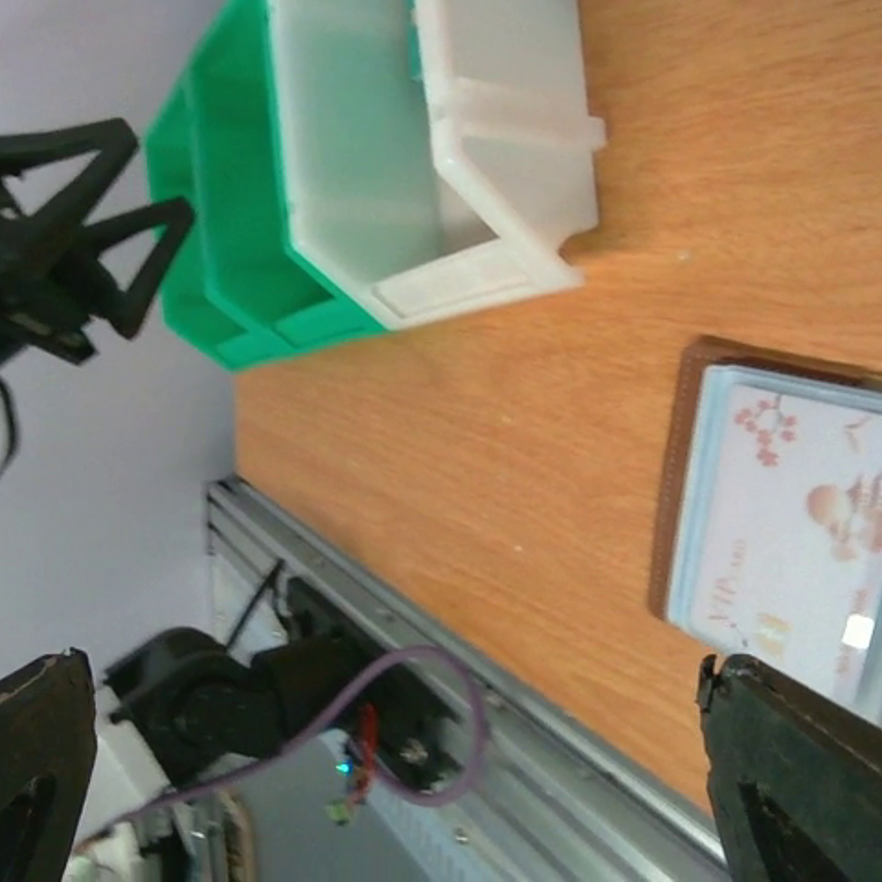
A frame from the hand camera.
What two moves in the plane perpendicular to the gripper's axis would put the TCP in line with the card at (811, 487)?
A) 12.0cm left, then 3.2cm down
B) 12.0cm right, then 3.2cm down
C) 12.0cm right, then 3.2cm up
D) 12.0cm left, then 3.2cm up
B)
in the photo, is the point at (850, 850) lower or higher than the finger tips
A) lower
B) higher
A)
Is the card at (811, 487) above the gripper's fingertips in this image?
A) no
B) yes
B)
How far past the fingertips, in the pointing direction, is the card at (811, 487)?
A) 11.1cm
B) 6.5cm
A)
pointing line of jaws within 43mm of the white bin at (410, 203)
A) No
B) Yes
B)
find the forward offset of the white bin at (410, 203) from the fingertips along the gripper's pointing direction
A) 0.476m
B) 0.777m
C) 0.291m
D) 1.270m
C)
